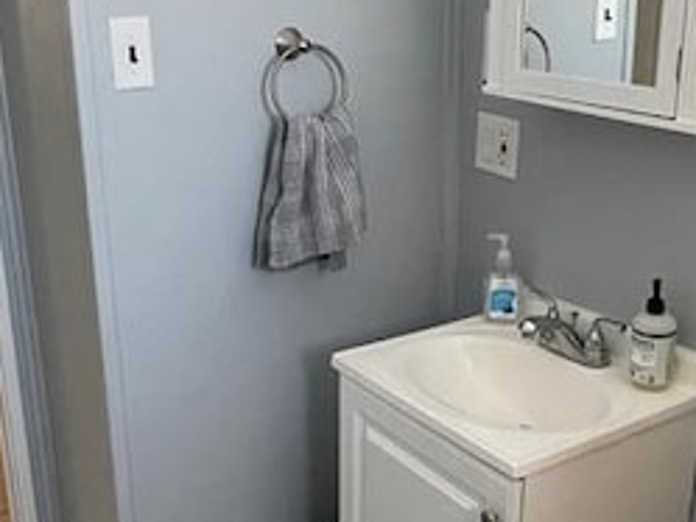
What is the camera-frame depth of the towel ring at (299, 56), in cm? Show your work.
Edge pixels: (260, 86), (349, 85)
True size across the line of sight: about 15.9 cm
Apparent size = sqrt((349 - 260)^2 + (86 - 85)^2) = 89 px
Focal length: about 970 px
Distance = focal length * true size / apparent size = 970 * 15.9 / 89 = 173.3 cm
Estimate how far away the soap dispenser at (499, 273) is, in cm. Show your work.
Edge pixels: (501, 233), (501, 323)
True size across the line of sight: about 17.0 cm
Apparent size = 323 - 233 = 90 px
Distance = focal length * true size / apparent size = 970 * 17.0 / 90 = 183.2 cm
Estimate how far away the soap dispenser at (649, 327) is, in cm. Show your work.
Edge pixels: (652, 280), (652, 392)
True size across the line of sight: about 17.6 cm
Apparent size = 392 - 280 = 112 px
Distance = focal length * true size / apparent size = 970 * 17.6 / 112 = 152.4 cm
